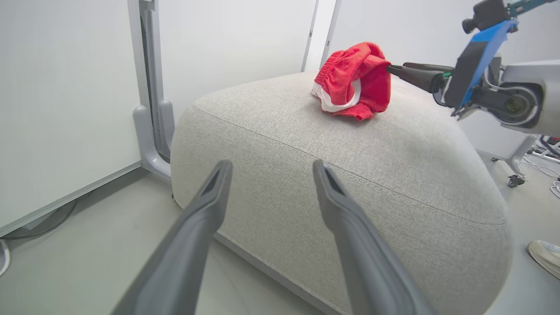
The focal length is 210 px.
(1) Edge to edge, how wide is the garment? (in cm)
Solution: About 11.4 cm
